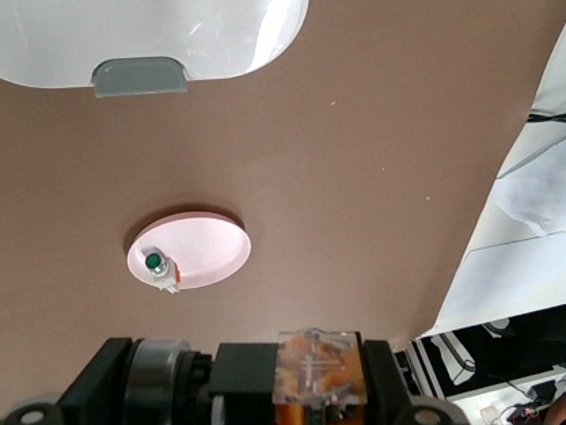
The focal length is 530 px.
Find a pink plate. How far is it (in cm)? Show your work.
Pixel: (204, 242)
Opposite edges: (127, 262), (248, 238)
Size in pixels = √((248 - 127)² + (262 - 238)²) = 123 px
True size ≈ 18.4 cm
Distance = focal length · true size / size in pixels = 530 · 18.4 / 123 = 79.3 cm
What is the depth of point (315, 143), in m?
0.699
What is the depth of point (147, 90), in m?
0.377
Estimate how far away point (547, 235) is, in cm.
106.9
